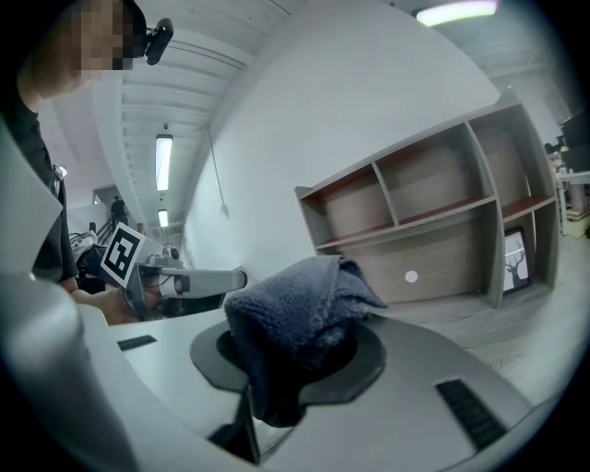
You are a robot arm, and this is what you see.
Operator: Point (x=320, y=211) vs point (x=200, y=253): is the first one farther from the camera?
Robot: no
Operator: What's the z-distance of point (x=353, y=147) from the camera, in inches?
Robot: 20.1 inches from the camera.
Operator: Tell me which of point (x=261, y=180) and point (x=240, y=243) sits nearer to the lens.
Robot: That would be point (x=261, y=180).
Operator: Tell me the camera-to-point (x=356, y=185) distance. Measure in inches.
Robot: Approximately 21.0 inches.
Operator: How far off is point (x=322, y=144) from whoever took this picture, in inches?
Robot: I'd say 23.6 inches.
